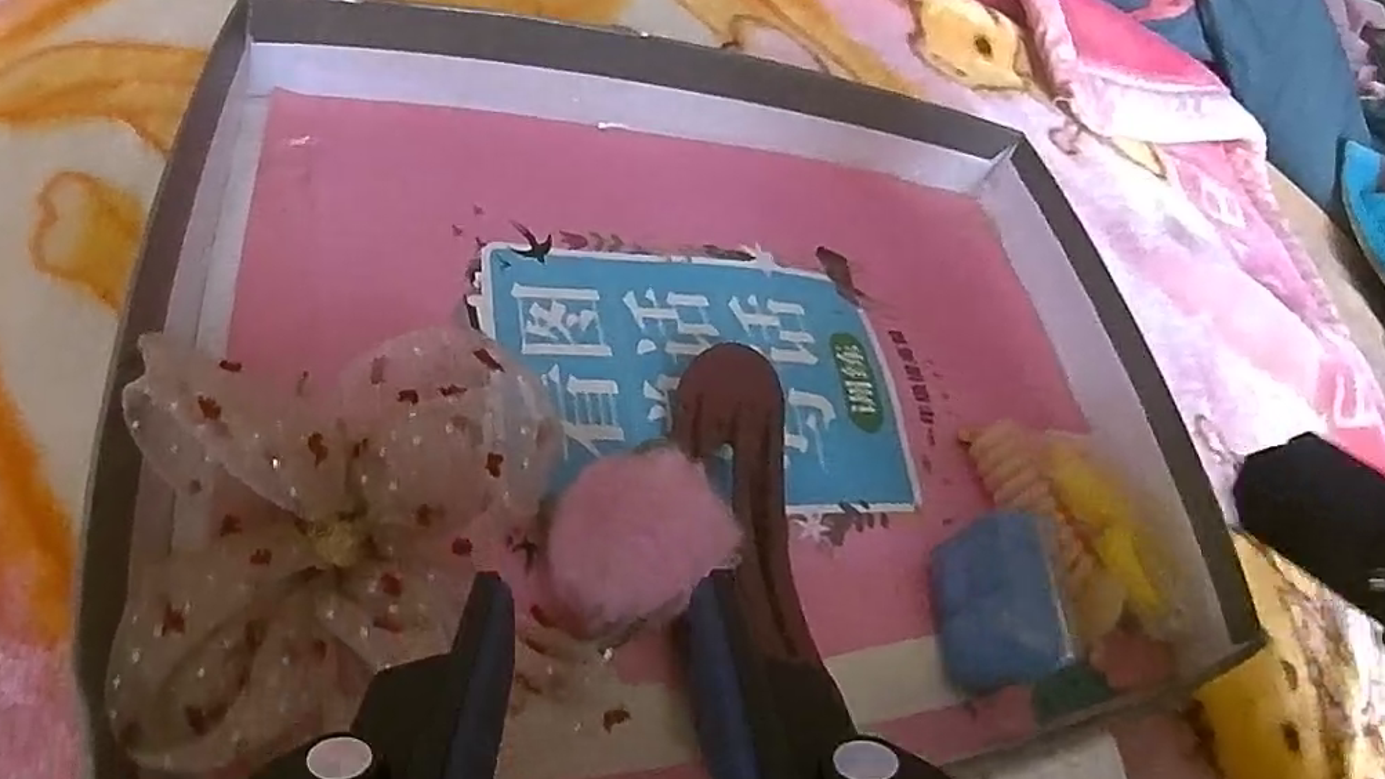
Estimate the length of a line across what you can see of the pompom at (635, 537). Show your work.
Physical size ≈ 4.2 cm
Edges: (557, 614), (703, 471)
Apparent size = √((703 - 557)² + (614 - 471)²) = 204 px
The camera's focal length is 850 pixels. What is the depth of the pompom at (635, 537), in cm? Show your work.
Depth = focal length · physical size / apparent size = 850 · 4.2 / 204 = 17.5 cm
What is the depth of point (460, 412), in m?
0.17
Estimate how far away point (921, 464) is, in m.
0.24
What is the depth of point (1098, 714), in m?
0.17
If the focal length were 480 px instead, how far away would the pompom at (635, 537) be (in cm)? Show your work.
Depth = focal length · physical size / apparent size = 480 · 4.2 / 204 = 9.9 cm
